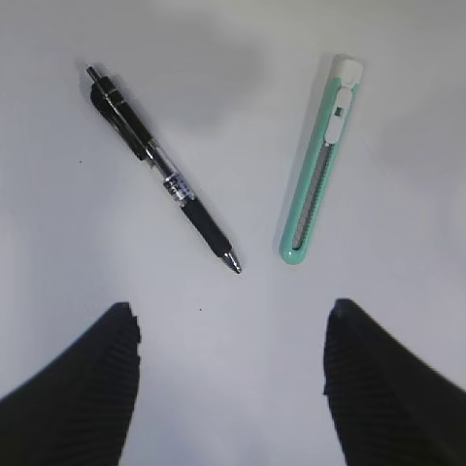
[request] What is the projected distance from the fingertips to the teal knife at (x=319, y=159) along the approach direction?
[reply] 17.6 centimeters
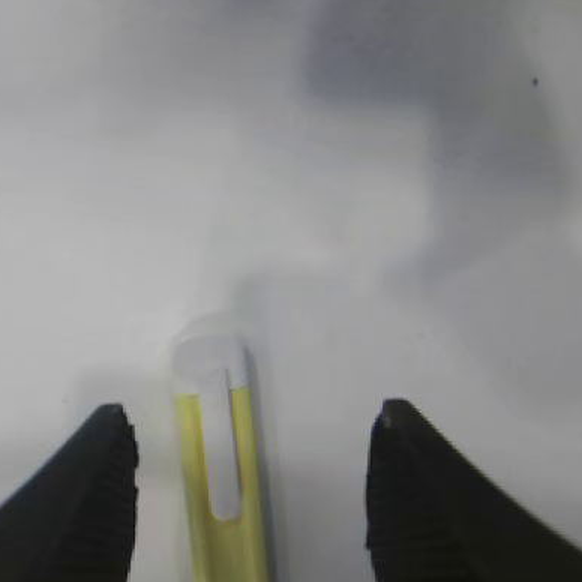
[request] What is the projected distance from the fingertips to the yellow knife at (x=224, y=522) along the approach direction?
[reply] 1.5 centimeters
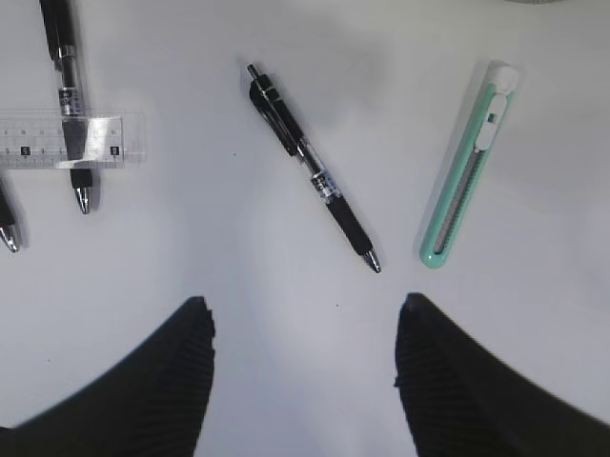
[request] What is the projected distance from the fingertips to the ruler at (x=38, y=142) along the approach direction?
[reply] 16.7 centimeters
